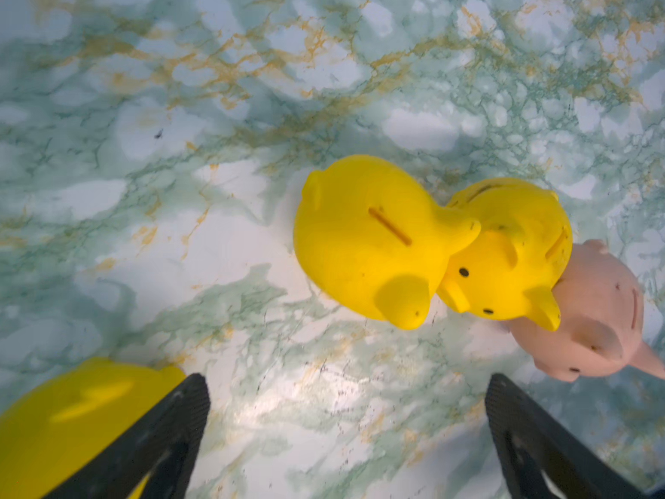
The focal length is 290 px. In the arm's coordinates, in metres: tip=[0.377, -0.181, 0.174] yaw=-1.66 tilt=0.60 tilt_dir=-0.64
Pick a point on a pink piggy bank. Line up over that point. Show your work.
Pink piggy bank: at (603, 322)
Going straight down, the gripper lands at: (278, 297)
Error right in the image ≈ 0.243 m
Error up in the image ≈ -0.018 m
Image right, in the arm's axes = (cos(yaw), sin(yaw)) = (cos(-1.66), sin(-1.66)) = (-0.089, -0.996)
Image up, in the arm's axes = (-sin(yaw), cos(yaw)) = (0.996, -0.089)
Move = error right × image right + error up × image up = 0.243 × (-0.089, -0.996) + (-0.018) × (0.996, -0.089) = (-0.040, -0.240) m
Target = tip + move = (0.377, -0.181) + (-0.040, -0.240) = (0.337, -0.421) m
Distance to move = √((-0.040)² + (-0.240)²) = 0.243 m
Lined up before moving (within 0.02 m)? 0.243 ≥ 0.02, so no
